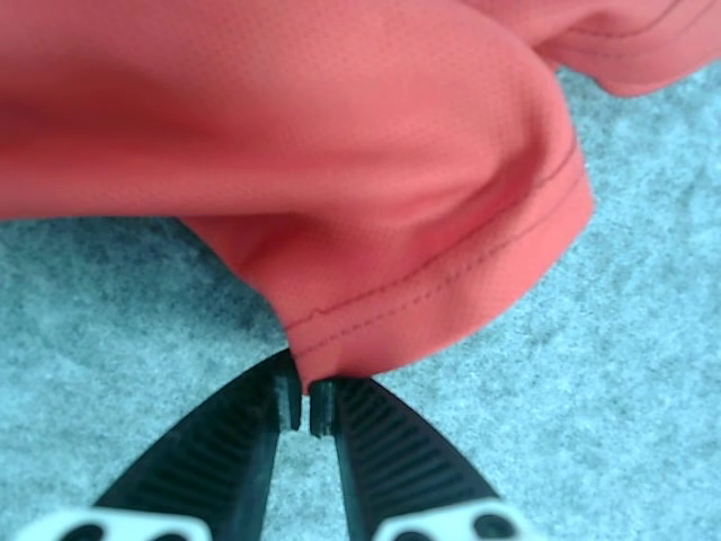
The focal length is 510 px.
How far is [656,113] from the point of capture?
0.133 m

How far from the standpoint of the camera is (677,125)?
0.134 metres

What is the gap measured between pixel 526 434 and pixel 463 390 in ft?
0.075

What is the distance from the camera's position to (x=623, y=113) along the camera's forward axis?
0.132 metres

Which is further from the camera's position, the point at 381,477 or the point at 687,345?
the point at 687,345

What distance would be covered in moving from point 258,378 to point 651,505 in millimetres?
123

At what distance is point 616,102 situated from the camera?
0.430ft

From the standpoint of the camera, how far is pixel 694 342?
14.4cm

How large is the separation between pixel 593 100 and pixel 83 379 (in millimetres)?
147

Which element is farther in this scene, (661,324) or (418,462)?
(661,324)

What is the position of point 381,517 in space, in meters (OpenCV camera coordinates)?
(0.002, 0.038, 0.079)

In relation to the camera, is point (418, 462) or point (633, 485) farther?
point (633, 485)

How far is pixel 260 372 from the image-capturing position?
4.48 inches

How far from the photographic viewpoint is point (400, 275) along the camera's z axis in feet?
0.353

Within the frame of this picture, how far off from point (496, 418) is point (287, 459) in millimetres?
58

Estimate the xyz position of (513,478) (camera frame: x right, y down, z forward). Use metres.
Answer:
(0.041, 0.059, 0.144)

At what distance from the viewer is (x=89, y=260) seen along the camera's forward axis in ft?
0.408
